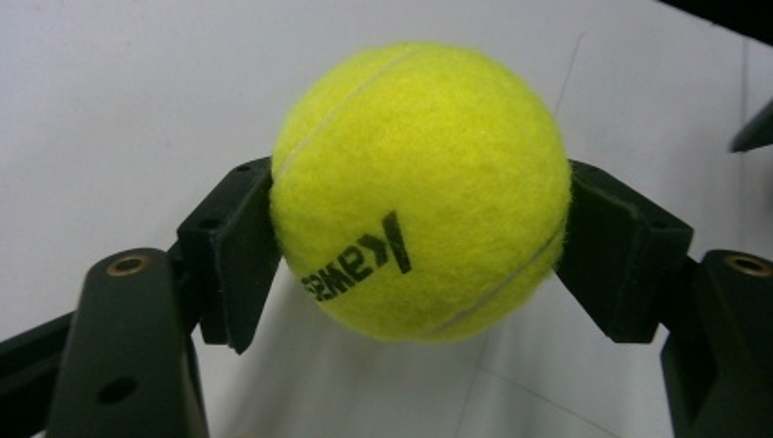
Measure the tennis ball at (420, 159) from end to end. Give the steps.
True size ≈ 6.4 cm
Edge pixels: (420, 42), (420, 340)
Apparent size = 340 - 42 = 298 px
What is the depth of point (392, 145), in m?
0.073
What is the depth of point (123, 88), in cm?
14.9
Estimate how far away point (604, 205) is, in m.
0.085
